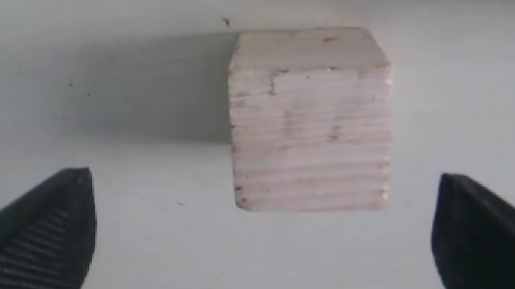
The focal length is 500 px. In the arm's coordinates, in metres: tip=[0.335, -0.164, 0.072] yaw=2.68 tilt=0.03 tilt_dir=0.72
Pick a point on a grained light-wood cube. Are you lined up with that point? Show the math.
Grained light-wood cube: at (311, 89)
Spot straight below the gripper: (271, 132)
Offset right in the image ≈ 0.012 m
Offset up in the image ≈ 0.014 m
Image right, in the arm's axes = (cos(yaw), sin(yaw)) = (cos(2.68), sin(2.68)) = (-0.895, 0.445)
Image up, in the arm's axes = (-sin(yaw), cos(yaw)) = (-0.445, -0.895)
Move = offset right × image right + offset up × image up = 0.012 × (-0.895, 0.445) + 0.014 × (-0.445, -0.895) = (-0.017, -0.007) m
Target = tip + move = (0.335, -0.164) + (-0.017, -0.007) = (0.318, -0.171) m
Distance to move = √((-0.017)² + (-0.007)²) = 0.018 m
Lined up (within 0.02 m)? 0.018 < 0.02, so yes
